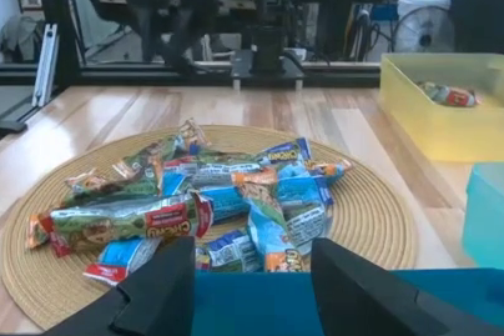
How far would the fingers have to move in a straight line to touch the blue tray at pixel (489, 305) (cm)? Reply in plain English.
Around 18.2 centimeters, I'd say.

